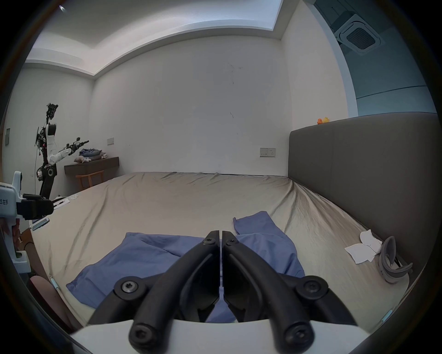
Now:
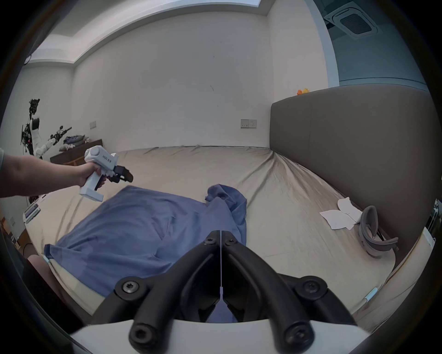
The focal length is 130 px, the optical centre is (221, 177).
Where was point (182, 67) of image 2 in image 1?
[202, 92]
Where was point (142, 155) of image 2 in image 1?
[159, 179]
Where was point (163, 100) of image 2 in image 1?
[183, 125]
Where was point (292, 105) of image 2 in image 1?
[313, 135]
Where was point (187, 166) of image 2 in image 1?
[209, 197]
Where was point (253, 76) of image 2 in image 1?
[272, 104]
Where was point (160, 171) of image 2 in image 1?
[181, 201]
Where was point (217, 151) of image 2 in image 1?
[237, 181]
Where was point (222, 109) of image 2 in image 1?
[241, 137]
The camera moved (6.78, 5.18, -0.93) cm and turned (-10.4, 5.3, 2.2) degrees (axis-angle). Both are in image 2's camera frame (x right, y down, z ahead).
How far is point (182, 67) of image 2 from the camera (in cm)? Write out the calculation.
Same point in image 1: (202, 92)
Lens distortion: too large to triangulate
Depth ≈ 105.4 cm
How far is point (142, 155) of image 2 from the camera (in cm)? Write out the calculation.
Same point in image 1: (159, 179)
Lens distortion: too large to triangulate
Depth ≈ 111.3 cm
